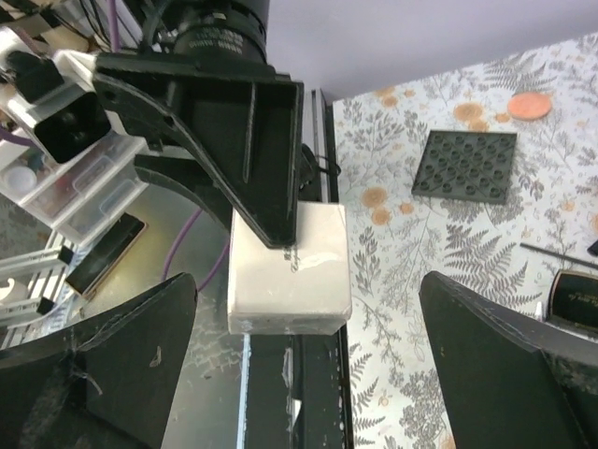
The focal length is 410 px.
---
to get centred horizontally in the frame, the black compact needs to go left.
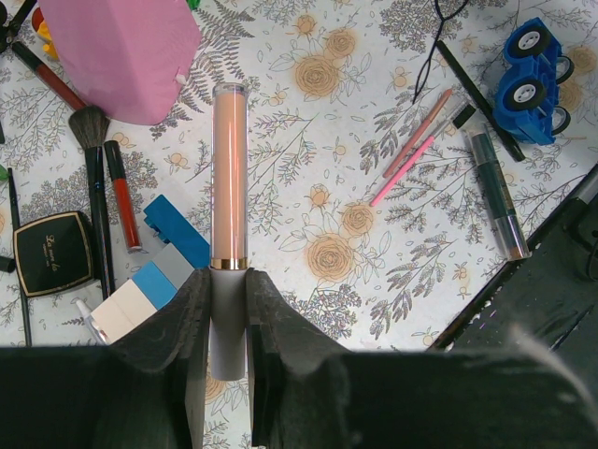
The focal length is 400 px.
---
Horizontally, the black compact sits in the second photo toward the left.
